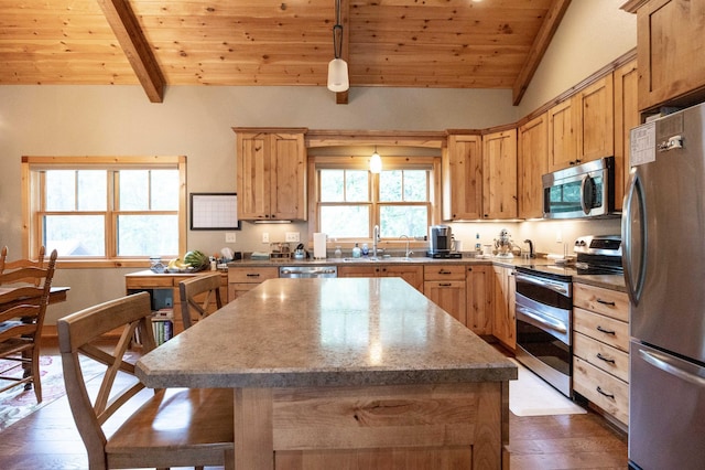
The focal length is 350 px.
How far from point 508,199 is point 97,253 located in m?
4.87

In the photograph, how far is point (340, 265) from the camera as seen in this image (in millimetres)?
3645

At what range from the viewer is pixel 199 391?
1359mm

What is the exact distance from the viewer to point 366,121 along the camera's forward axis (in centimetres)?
426

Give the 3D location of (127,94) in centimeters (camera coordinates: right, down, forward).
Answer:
(-267, -166, 417)

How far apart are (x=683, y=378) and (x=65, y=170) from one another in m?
5.73

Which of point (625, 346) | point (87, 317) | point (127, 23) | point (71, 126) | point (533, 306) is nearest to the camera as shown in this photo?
point (87, 317)

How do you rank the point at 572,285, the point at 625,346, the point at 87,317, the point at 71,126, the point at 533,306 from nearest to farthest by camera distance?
the point at 87,317 → the point at 625,346 → the point at 572,285 → the point at 533,306 → the point at 71,126

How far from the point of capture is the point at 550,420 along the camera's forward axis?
2.25m

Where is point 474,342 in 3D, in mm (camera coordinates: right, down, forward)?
(322, 284, 932)

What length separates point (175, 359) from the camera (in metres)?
0.83

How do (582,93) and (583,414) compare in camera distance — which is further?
(582,93)

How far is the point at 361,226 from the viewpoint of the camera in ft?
14.6

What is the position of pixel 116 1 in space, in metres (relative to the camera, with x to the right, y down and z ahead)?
(-2.18, -2.15, 3.24)

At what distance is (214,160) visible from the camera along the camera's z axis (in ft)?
13.8

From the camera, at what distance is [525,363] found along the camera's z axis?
308 centimetres

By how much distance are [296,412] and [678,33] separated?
7.61 feet

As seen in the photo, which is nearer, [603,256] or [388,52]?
[603,256]

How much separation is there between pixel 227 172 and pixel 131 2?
71.4 inches

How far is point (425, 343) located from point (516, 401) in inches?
81.2

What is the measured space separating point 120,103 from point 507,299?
4824mm

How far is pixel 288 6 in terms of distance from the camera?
136 inches

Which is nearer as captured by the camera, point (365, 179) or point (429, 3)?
point (429, 3)
